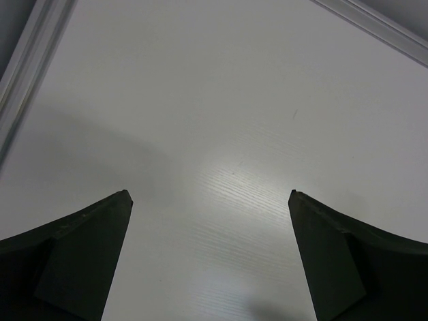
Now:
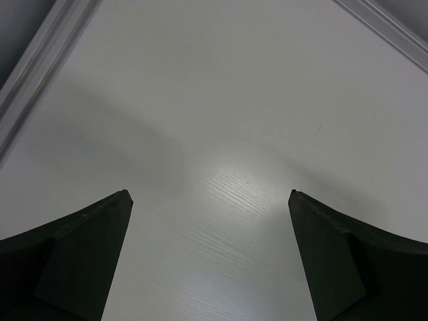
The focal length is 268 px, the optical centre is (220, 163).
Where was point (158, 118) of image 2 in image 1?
[139, 124]
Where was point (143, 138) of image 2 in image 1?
[127, 145]
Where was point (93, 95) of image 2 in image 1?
[74, 110]
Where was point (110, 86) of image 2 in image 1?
[89, 99]
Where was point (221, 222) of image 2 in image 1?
[213, 214]
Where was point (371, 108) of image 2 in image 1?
[342, 86]
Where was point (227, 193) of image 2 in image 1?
[215, 186]
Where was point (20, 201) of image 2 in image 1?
[17, 220]
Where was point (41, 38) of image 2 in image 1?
[15, 62]
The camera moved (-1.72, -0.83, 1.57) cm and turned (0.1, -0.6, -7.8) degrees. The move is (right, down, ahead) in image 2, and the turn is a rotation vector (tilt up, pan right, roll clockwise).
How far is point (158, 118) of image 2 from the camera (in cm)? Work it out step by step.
Same point in image 1: (139, 124)
Lens distortion: small
With the camera's turn undone = (139, 124) rotated by (-0.1, 0.6, 7.8) degrees = (148, 114)
Disparity in x = 148 - 158 = -10 px
Pixels from centre = 148 - 220 = -72 px
Depth = (focal length × move right - pixels from centre × move ahead) / disparity = (268 × (-1.72) - (-72) × 1.57) / (-10) = (-460.96 - (-113.04)) / (-10) = -347.92 / (-10) = 34.8 cm
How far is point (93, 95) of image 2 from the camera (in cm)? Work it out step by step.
Same point in image 1: (74, 110)
Lens distortion: small
With the camera's turn undone = (74, 110) rotated by (-0.1, 0.6, 7.8) degrees = (86, 92)
Disparity in x = 86 - 93 = -7 px, too small to triangulate
Depth by eye ≈ 32.9 cm
